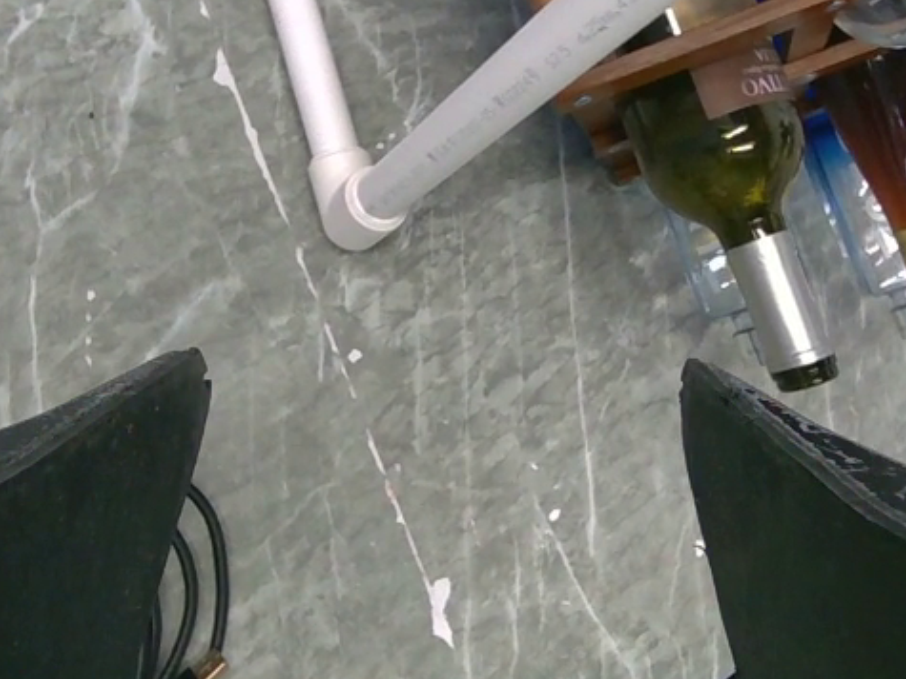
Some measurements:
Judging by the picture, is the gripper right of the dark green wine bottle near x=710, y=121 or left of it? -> left
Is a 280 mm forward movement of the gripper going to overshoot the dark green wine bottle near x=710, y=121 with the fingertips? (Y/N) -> Y.
